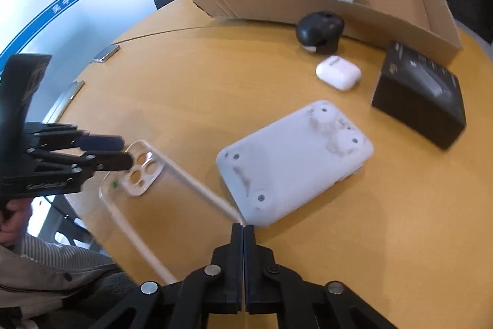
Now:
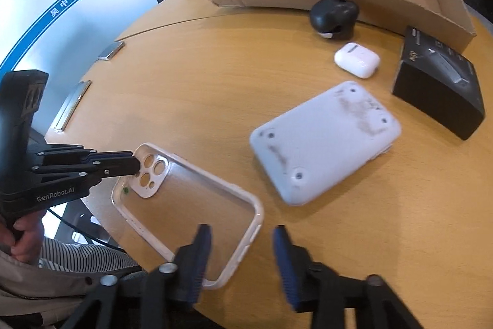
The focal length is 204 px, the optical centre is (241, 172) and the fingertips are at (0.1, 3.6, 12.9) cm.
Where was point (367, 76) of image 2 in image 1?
[347, 89]
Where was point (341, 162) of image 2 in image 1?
[307, 184]
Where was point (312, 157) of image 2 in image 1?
[276, 179]
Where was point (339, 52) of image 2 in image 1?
[321, 65]
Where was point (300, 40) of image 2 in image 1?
[286, 53]
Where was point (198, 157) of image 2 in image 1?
[183, 163]
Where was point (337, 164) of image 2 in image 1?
[302, 186]
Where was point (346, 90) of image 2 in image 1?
[317, 109]
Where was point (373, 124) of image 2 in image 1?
[342, 145]
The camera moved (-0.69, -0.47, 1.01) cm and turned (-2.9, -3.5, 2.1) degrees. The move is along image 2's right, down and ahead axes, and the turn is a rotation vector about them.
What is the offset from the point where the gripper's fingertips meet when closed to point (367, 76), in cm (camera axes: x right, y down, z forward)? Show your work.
Match in image 1: (347, 89)
Lens distortion: too large to triangulate
Depth by eye ≈ 15.6 cm
Right of the camera ≈ 12.3 cm
Down from the camera ≈ -9.4 cm
Offset = (right, down, depth) - fingertips = (12.3, -9.4, 15.6) - (0.1, 3.6, 12.9) = (12.2, -13.0, 2.7) cm
Would closing now pinch that exact spot? no
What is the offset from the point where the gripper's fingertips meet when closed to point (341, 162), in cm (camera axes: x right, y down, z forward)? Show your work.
Match in image 1: (307, 184)
Lens distortion: too large to triangulate
Depth by eye ≈ 11.5 cm
Right of the camera ≈ 6.2 cm
Down from the camera ≈ -0.6 cm
Offset = (right, down, depth) - fingertips = (6.2, -0.6, 11.5) - (0.1, 3.6, 12.9) = (6.1, -4.2, -1.4) cm
Would closing now pinch that exact spot? no
